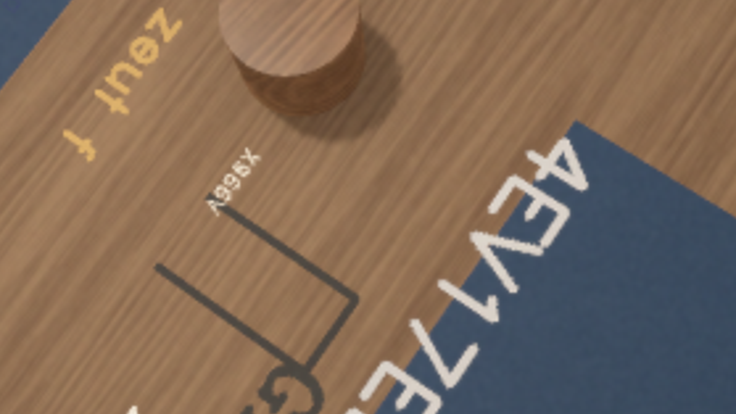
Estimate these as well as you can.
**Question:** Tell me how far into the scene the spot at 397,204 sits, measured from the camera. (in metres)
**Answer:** 0.238 m

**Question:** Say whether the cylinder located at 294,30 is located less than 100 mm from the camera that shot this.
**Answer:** no

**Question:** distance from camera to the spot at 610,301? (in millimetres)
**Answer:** 230 mm

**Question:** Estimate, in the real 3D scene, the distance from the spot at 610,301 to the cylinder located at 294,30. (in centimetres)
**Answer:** 9.3 cm

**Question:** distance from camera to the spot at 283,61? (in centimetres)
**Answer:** 21.9 cm

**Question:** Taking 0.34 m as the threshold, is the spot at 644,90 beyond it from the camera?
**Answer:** no

